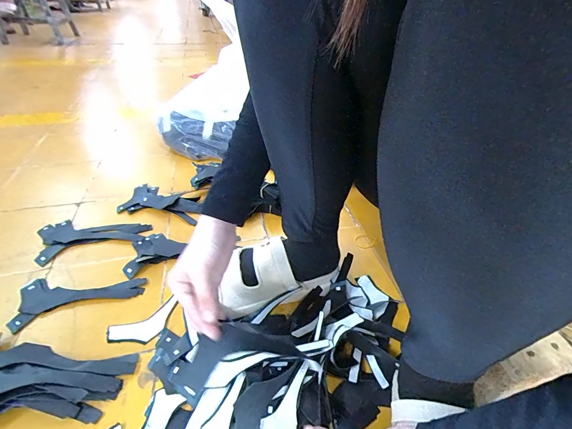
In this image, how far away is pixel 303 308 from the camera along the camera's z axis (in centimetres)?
50.5

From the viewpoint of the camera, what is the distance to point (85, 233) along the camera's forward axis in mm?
621

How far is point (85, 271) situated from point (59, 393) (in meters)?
0.228

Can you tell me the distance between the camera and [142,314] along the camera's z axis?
0.494 metres

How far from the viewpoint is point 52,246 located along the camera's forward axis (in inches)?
23.33

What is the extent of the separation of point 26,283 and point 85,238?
118mm

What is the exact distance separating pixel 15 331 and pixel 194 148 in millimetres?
547

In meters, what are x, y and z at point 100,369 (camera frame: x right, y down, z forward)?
(-0.249, 0.208, 0.420)

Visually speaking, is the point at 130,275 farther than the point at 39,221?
No

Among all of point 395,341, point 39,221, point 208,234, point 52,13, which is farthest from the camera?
point 52,13

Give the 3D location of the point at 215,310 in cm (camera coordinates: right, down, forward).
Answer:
(-7.6, 10.3, 33.4)

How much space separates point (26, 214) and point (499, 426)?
88.6 cm

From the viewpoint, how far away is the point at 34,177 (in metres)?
0.822

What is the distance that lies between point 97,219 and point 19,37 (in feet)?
7.573

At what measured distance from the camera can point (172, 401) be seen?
0.396 meters

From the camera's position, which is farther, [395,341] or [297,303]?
[297,303]

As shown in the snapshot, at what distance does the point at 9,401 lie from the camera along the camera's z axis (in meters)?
0.375

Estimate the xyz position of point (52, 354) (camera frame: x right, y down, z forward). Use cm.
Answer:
(-32.6, 19.5, 43.6)

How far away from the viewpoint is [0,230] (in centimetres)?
64.9

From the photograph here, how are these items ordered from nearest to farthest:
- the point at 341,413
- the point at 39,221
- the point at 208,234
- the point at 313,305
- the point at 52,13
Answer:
the point at 208,234, the point at 341,413, the point at 313,305, the point at 39,221, the point at 52,13

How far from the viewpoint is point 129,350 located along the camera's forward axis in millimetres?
450

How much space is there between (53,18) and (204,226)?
2.558 metres

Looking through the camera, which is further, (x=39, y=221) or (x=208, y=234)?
(x=39, y=221)
